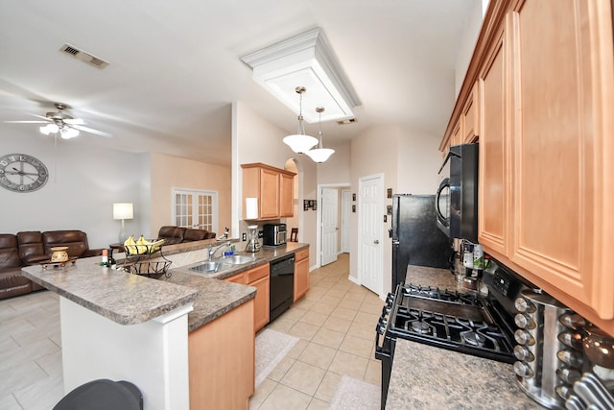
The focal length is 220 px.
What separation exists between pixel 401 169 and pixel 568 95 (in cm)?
340

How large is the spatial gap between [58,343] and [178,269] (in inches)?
67.0

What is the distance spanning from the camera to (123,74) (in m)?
2.43

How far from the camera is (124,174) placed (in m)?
5.63

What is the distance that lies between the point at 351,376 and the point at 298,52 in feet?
9.65

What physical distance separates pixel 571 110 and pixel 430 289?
5.10 ft

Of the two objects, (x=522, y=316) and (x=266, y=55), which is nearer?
(x=522, y=316)

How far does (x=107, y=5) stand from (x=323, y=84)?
176 centimetres

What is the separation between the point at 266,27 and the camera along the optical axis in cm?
182

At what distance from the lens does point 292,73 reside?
212cm

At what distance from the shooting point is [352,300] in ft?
12.1

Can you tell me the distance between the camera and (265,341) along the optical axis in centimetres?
253

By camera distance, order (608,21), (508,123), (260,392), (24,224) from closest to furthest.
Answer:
(608,21), (508,123), (260,392), (24,224)

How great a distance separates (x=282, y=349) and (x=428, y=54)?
3.13 m

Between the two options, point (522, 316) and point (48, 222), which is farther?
point (48, 222)

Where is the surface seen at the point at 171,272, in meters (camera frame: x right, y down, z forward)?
(-1.28, 0.63, 2.10)

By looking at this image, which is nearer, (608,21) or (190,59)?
(608,21)

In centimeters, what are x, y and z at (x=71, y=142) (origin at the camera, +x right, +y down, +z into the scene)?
(-507, -134, 480)

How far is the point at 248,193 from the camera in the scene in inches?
126

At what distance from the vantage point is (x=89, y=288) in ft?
3.60

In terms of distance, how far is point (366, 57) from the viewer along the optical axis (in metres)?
2.02

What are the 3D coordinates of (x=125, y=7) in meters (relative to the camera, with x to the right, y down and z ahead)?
(-1.32, -1.43, 1.61)

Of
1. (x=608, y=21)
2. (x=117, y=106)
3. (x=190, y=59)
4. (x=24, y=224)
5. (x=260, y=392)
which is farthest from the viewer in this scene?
(x=24, y=224)
